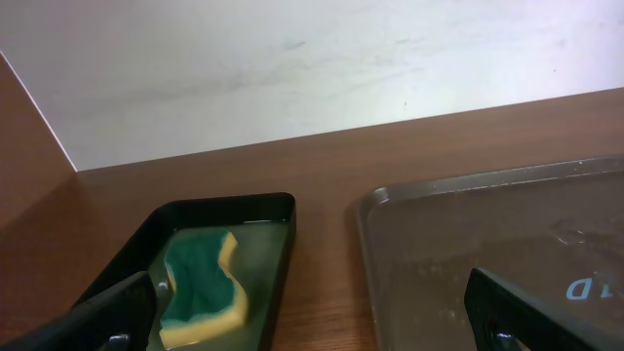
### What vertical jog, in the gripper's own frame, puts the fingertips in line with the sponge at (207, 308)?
Move the gripper 14.4 cm down.

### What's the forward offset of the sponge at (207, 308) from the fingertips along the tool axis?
Still 11.7 cm.

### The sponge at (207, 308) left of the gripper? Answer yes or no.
yes

